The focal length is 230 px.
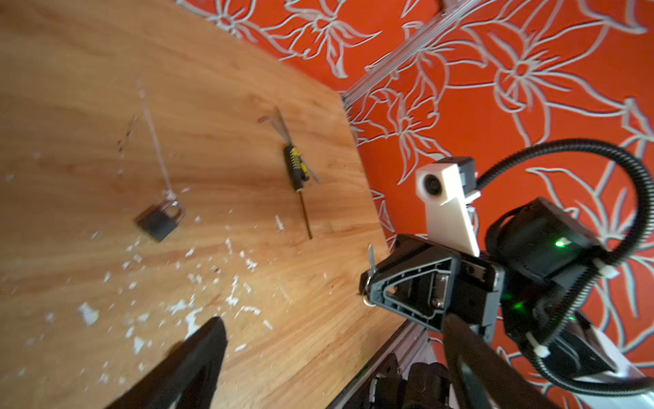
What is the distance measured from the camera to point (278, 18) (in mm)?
541

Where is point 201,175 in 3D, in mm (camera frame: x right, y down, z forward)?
(-202, -30, 353)

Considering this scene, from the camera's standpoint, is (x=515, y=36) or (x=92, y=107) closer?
(x=92, y=107)

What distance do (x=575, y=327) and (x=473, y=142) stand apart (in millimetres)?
491

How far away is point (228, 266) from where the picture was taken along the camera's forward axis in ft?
1.102

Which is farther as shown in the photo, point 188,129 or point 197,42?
point 197,42

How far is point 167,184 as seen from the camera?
12.38 inches

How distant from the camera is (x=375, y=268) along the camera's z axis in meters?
0.191

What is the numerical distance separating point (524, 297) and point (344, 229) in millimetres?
371

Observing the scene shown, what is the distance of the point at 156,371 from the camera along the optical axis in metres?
0.065

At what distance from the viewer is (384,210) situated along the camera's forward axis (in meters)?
0.796

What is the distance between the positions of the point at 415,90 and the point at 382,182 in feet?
0.951

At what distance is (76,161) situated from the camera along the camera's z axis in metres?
0.255

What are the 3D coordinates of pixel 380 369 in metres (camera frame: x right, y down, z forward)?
(0.102, 0.342, 0.486)

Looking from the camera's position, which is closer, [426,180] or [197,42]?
[426,180]

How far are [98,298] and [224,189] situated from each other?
0.618ft

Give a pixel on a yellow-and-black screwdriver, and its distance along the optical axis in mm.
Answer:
(295, 169), 482 mm

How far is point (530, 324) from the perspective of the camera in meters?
0.231
